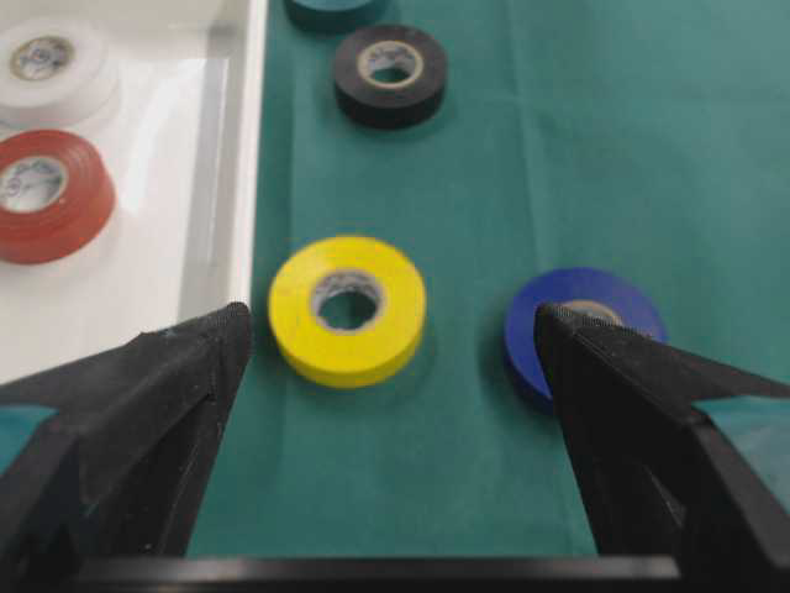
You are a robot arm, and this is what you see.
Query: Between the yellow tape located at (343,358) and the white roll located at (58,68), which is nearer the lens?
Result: the yellow tape
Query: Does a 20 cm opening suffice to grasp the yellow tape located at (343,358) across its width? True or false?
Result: true
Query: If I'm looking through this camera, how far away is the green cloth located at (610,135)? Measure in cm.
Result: 45.4 cm
